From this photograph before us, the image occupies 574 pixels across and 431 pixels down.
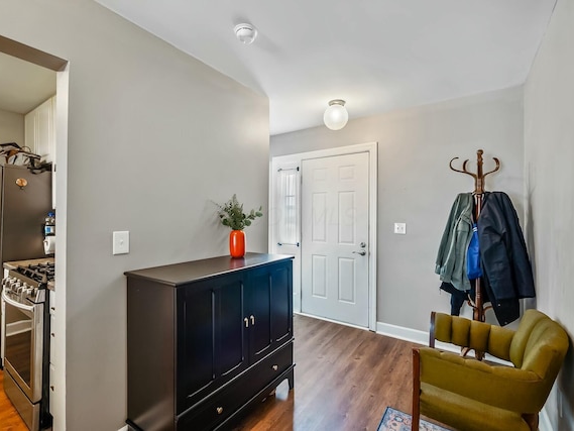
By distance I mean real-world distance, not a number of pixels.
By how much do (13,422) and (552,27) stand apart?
3.98 meters

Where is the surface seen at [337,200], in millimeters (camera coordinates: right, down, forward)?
(610, -182, 3475)

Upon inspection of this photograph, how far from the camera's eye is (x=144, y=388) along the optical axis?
1591 millimetres

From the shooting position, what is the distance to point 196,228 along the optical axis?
6.85 ft

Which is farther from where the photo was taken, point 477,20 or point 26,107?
point 26,107

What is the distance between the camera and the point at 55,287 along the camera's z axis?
59.1 inches

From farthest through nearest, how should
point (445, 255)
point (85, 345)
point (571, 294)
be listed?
point (445, 255), point (85, 345), point (571, 294)

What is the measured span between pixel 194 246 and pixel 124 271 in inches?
19.2

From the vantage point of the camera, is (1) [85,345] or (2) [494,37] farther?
(2) [494,37]

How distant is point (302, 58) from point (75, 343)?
2208 millimetres

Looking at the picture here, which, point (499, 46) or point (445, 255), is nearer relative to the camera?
point (499, 46)

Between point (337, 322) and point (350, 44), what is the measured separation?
2.89 metres

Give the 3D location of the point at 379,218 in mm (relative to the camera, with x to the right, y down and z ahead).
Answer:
(1029, 34, 3185)

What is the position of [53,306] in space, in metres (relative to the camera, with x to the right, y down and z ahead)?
(-1.35, 0.53, 1.70)

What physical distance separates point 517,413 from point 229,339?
142 cm

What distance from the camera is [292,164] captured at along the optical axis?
384 cm

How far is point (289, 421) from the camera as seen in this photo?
1852 mm

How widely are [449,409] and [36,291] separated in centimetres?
232

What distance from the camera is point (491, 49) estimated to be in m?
1.96

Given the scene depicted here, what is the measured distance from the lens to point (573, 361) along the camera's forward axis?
1231 mm

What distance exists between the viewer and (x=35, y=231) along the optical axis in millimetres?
2474

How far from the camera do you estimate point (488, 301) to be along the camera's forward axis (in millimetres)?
2387

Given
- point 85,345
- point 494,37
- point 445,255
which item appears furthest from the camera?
point 445,255
